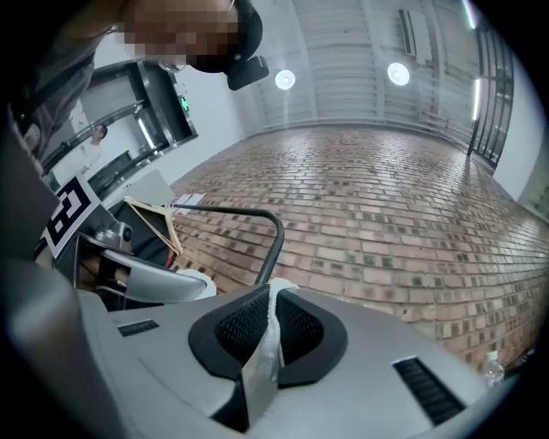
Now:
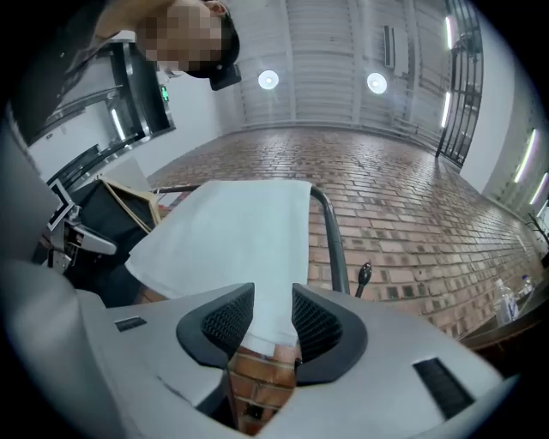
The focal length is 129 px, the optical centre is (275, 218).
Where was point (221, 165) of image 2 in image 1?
[235, 173]
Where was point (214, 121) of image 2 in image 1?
[235, 125]
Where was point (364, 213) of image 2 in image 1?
[356, 233]
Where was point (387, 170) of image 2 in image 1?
[404, 175]
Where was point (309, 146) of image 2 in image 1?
[322, 149]
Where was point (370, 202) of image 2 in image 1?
[368, 219]
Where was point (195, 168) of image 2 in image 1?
[213, 176]
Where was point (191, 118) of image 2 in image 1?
[213, 124]
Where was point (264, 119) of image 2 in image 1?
[285, 119]
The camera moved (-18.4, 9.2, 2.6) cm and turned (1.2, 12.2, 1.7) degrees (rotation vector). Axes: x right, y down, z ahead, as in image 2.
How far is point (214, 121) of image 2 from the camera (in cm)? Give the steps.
Same point in image 1: (235, 125)
Lens distortion: too large to triangulate
Depth by eye ≈ 279.0 cm
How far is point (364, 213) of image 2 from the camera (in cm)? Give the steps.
Same point in image 1: (356, 233)
Lens distortion: too large to triangulate
Depth by eye ≈ 55.2 cm
